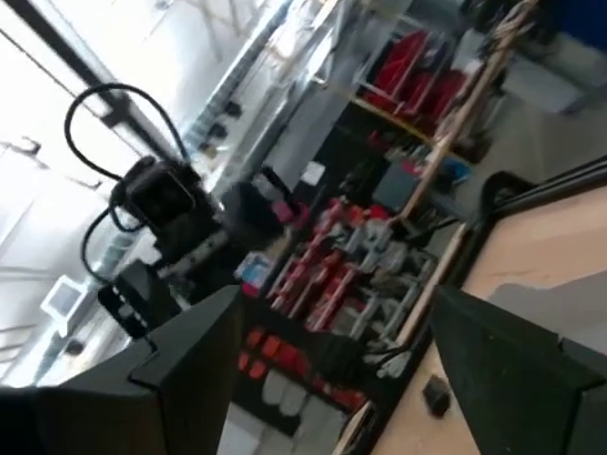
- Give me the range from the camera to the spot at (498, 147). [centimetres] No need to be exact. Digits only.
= 428
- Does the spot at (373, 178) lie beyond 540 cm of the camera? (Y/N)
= N.
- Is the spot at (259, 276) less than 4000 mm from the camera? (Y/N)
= Y.
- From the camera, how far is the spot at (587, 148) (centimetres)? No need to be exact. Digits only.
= 257
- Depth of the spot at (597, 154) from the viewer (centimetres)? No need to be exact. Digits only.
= 241
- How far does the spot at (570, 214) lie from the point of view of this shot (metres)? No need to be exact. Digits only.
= 0.53
